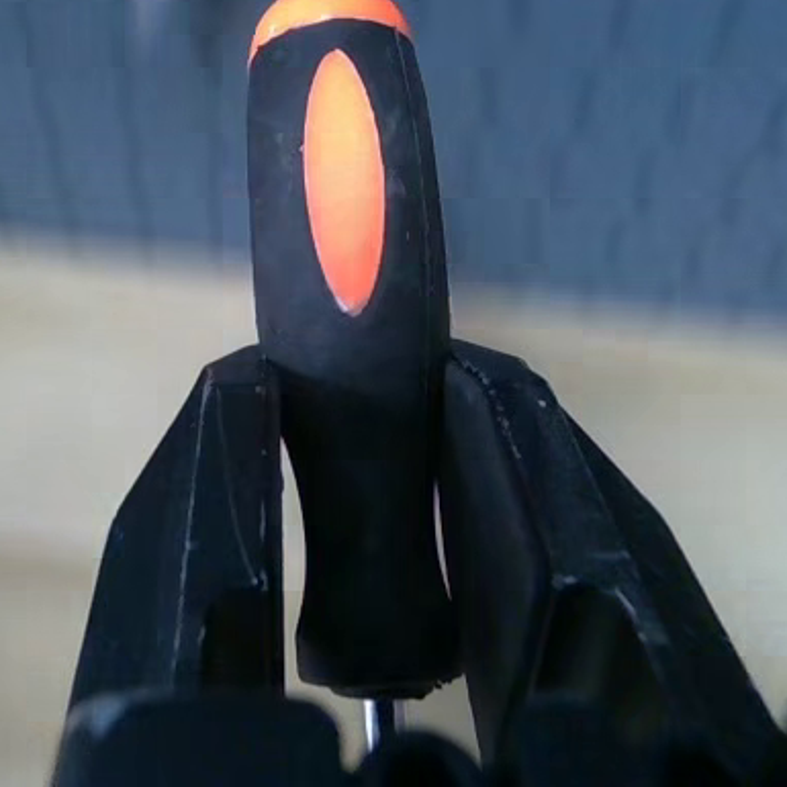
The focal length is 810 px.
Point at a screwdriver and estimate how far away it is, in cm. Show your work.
Pixel: (344, 276)
Opposite edges: (275, 367), (444, 356)
Size in the image = sqrt((444 - 275)^2 + (367 - 356)^2) = 169 px
True size ≈ 1.9 cm
Distance = focal length * true size / size in the image = 810 * 1.9 / 169 = 9.1 cm
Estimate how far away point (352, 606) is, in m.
0.089
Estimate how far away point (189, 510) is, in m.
0.071
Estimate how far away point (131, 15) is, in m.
0.190
